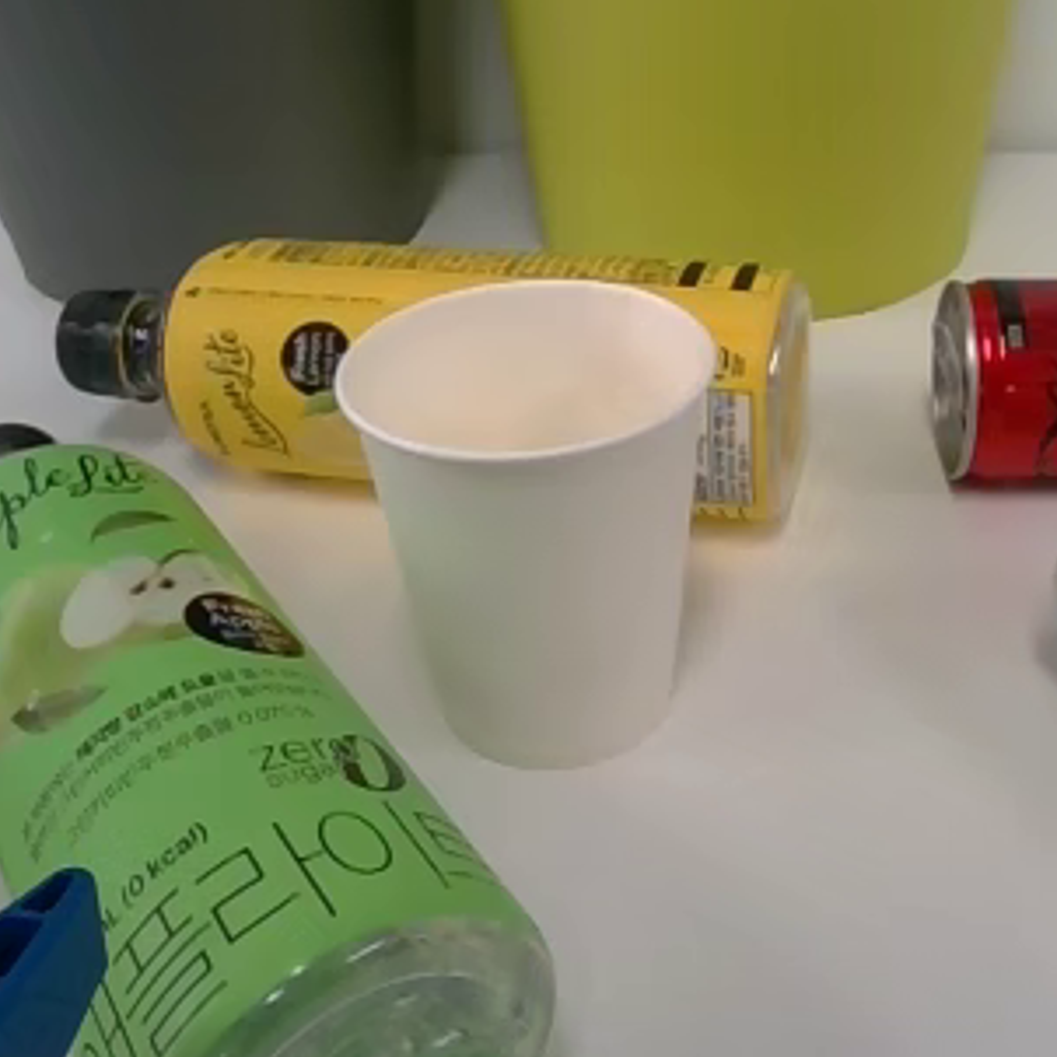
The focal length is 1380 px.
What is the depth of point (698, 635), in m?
0.32
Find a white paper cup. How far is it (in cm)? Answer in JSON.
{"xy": [540, 488], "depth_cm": 23.5}
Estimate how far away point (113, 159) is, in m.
0.45
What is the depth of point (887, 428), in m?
0.39
